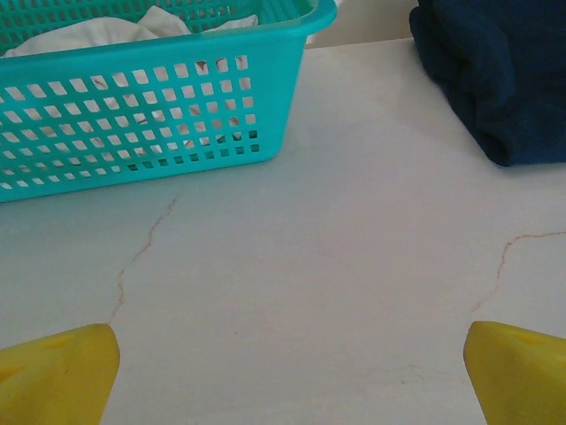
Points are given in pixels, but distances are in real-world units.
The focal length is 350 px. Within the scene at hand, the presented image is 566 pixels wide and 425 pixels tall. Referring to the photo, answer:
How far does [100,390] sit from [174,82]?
0.148 m

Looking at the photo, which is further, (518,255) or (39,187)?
(39,187)

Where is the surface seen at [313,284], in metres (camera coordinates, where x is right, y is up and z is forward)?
(0.016, -0.039, 0.187)

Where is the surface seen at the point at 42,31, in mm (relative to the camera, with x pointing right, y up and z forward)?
(-244, 183, 349)

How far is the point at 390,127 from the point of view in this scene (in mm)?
280

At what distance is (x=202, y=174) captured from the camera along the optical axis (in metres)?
0.255

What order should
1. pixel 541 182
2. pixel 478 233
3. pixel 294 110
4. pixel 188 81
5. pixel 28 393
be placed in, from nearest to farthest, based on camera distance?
pixel 28 393 → pixel 188 81 → pixel 478 233 → pixel 541 182 → pixel 294 110

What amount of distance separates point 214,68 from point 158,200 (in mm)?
104

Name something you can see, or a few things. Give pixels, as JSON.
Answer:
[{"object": "teal mesh basket", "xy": [150, 115]}]

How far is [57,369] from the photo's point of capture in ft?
0.234

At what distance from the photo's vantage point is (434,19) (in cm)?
31.6

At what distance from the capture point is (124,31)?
33.6 cm

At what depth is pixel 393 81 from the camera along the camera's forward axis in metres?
0.330

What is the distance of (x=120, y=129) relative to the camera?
0.203 metres

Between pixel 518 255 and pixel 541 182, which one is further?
pixel 541 182

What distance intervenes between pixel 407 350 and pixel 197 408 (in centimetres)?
9.7

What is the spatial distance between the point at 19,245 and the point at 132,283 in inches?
3.51

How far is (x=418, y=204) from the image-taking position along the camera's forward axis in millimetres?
221
